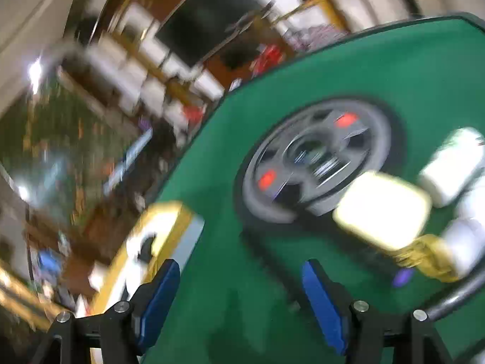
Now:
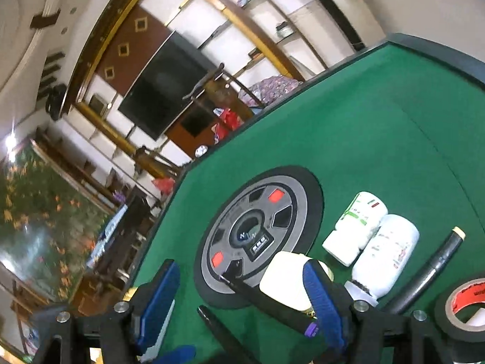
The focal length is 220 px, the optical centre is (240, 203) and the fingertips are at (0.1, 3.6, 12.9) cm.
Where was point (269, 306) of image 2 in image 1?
[343, 243]
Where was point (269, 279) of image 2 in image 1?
[348, 204]
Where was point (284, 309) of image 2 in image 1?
[367, 250]
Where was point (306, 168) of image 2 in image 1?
[382, 99]
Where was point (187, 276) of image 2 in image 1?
[224, 199]
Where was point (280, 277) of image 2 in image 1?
[367, 203]
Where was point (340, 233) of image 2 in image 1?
[443, 163]
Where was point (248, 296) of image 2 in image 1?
[310, 229]
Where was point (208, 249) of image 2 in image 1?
[254, 169]
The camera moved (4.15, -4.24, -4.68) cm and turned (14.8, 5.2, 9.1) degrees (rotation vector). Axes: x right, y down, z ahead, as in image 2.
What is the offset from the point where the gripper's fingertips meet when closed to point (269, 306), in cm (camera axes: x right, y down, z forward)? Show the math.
Match in image 1: (343, 243)
Lens distortion: too large to triangulate
Estimated depth ≈ 18.2 cm
Right of the camera ≈ 2.5 cm
Down from the camera ≈ 9.3 cm
From the fingertips = (right, down, depth) − fingertips = (2.5, 9.3, 18.2) − (0.1, 3.6, 12.9) = (2.4, 5.7, 5.3) cm
Between the fingers? no
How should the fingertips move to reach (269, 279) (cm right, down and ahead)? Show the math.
Match in image 1: (348, 204)
Lens distortion: too large to triangulate
Estimated depth ≈ 19.2 cm
Right of the camera ≈ 2.6 cm
Down from the camera ≈ 6.9 cm
From the fingertips = (right, down, depth) − fingertips = (2.6, 6.9, 19.2) − (0.1, 3.6, 12.9) = (2.5, 3.3, 6.3) cm
Between the fingers? no
